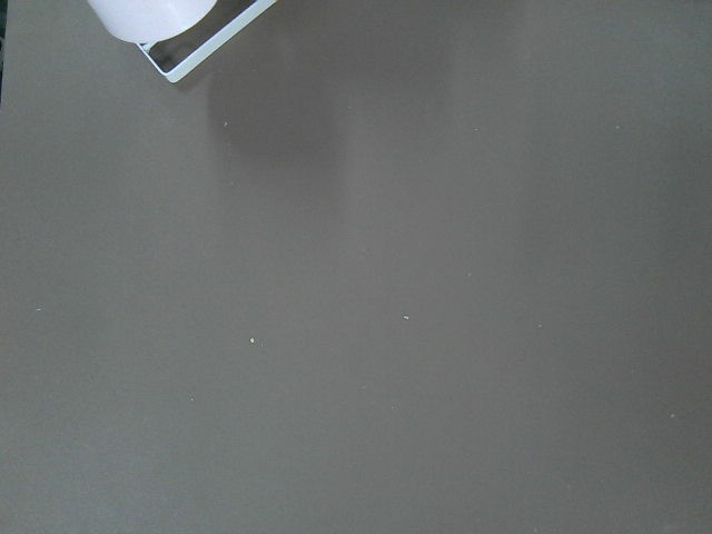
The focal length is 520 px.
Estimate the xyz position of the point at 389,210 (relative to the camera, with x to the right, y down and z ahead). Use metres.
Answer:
(0.023, -0.042, 0.363)

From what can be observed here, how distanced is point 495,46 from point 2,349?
0.408 meters

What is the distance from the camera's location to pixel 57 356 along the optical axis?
14.30 inches

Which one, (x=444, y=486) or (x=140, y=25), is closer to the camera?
(x=140, y=25)

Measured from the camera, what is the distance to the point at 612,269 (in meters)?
0.361

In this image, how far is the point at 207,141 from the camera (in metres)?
0.365

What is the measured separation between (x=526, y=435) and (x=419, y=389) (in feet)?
0.264

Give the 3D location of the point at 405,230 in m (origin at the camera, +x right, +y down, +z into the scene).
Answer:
(0.034, -0.028, 0.363)

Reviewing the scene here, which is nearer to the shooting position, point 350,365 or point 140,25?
point 140,25

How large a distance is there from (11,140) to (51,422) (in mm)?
201

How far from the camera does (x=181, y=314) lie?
363 mm

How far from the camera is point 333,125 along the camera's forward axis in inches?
14.34

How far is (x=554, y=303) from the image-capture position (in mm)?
361

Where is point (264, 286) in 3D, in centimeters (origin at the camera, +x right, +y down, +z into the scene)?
(-6.5, 1.2, 36.3)

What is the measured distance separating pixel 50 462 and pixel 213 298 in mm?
162

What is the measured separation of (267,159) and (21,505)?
0.982 ft

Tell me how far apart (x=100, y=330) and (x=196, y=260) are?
8.3cm

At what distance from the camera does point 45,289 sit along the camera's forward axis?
364 mm

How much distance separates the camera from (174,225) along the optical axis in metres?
0.364

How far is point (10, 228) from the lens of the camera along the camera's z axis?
365mm

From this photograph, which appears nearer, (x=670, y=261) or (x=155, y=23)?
(x=155, y=23)
